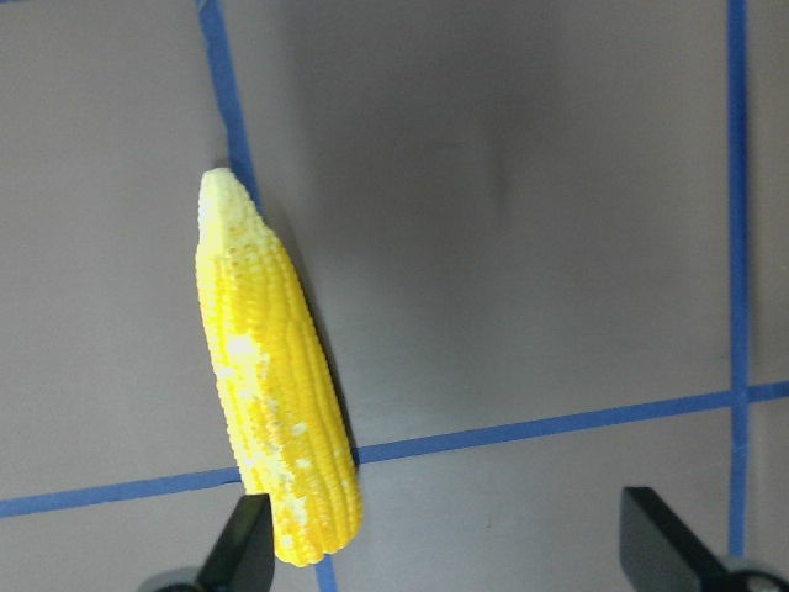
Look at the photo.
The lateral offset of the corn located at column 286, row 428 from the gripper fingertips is 6 cm to the left.
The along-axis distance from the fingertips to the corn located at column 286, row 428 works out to 9 cm.
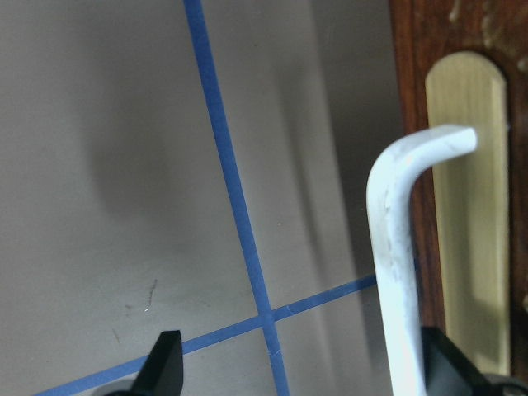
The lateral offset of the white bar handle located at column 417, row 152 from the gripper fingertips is 4 cm to the right.
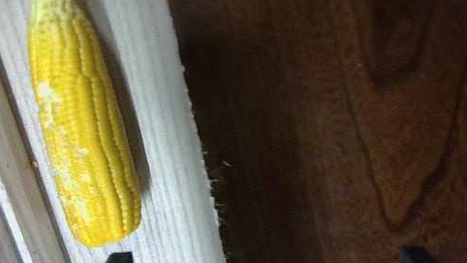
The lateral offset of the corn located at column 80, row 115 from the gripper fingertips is 10 cm to the left.
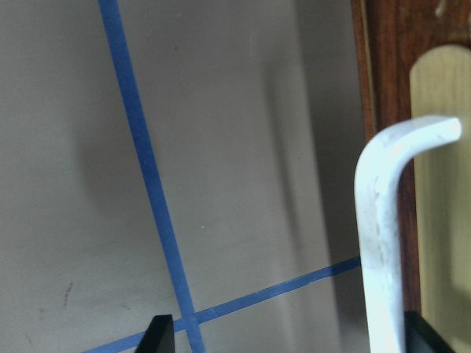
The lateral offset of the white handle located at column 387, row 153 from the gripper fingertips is 3 cm to the right.
